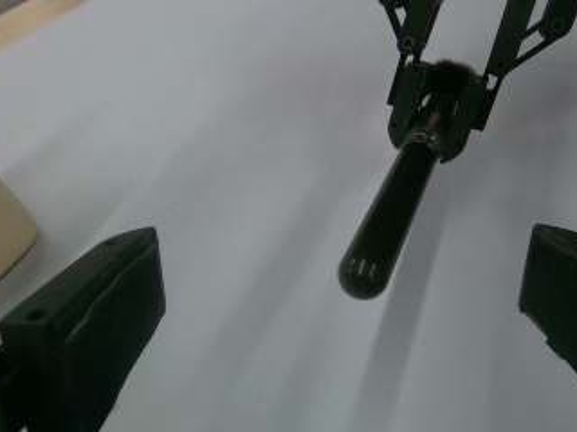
Question: Looking at the picture, what's the actual width of the black handle?
Answer: 1.4 centimetres

